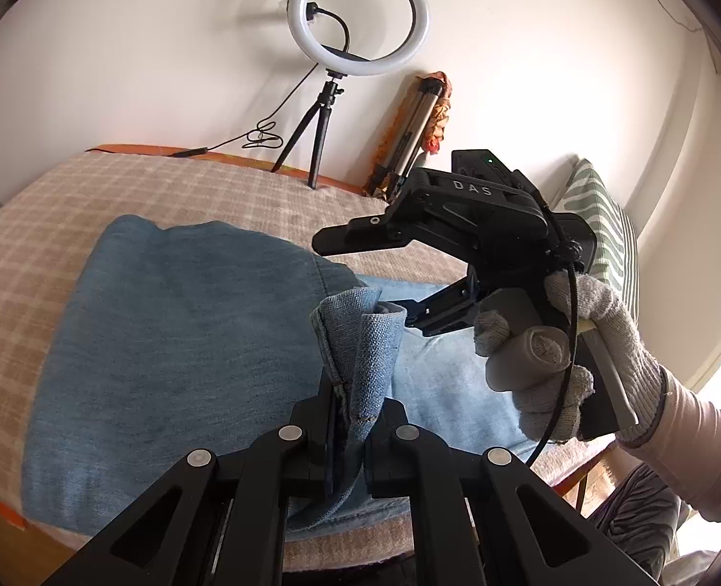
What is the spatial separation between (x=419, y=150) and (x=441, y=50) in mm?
263

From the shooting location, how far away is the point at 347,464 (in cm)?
8.2

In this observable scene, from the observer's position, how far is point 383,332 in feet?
0.287

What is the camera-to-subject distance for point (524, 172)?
28.42 inches

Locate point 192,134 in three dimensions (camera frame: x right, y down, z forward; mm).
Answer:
(-364, -351, 511)

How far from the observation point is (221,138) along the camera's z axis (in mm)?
534

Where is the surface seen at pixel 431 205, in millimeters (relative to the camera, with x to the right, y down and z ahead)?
(37, -46, 148)

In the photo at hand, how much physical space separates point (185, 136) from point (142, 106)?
141mm

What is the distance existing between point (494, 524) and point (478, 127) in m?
0.786

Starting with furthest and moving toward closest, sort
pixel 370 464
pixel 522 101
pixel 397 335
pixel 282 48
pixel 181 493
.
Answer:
pixel 522 101, pixel 282 48, pixel 397 335, pixel 370 464, pixel 181 493

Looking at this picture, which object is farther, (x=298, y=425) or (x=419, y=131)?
(x=419, y=131)

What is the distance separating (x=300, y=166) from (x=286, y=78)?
20.6 centimetres

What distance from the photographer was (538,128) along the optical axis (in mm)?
630

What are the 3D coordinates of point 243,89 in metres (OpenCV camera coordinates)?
(-0.238, -0.424, 0.475)

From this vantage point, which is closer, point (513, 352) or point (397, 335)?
point (397, 335)

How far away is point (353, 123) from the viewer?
57.9cm

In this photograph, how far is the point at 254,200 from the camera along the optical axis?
436mm

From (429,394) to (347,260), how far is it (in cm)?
22.1

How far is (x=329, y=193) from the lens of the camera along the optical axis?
0.570m

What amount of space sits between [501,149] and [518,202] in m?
0.688

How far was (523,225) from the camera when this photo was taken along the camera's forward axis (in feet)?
0.468

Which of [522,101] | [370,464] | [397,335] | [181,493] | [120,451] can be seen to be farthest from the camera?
[522,101]

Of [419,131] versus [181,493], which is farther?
[419,131]
